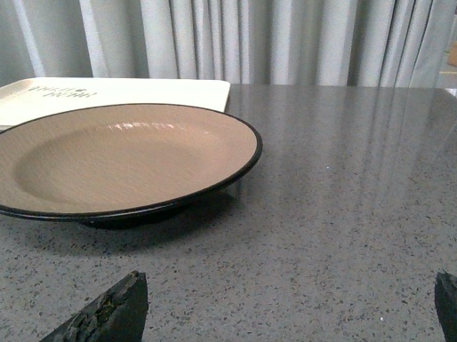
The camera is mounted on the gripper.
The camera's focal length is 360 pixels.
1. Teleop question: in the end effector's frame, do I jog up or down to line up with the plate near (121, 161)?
down
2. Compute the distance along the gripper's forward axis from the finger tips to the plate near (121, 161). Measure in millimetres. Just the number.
219
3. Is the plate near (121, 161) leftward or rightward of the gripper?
left
